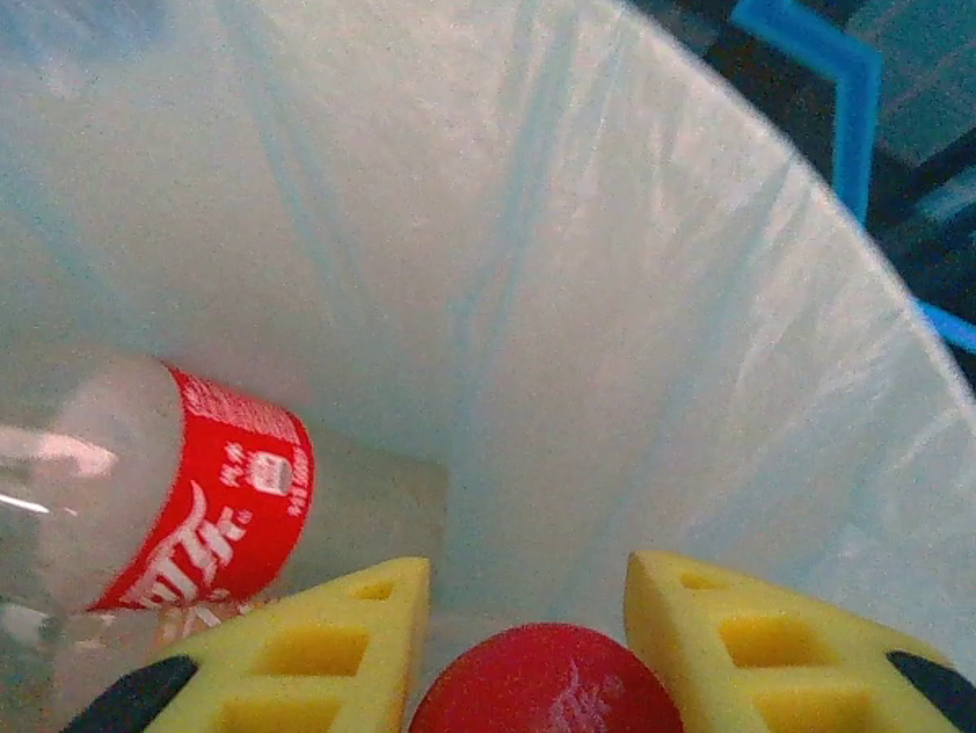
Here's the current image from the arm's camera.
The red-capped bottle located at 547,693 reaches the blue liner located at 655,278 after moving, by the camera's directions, 29mm to the right, 52mm up and 86mm forward.
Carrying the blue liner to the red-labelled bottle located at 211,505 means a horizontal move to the left in the frame.
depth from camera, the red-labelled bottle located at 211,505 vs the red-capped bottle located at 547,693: farther
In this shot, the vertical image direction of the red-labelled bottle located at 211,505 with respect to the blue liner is down.
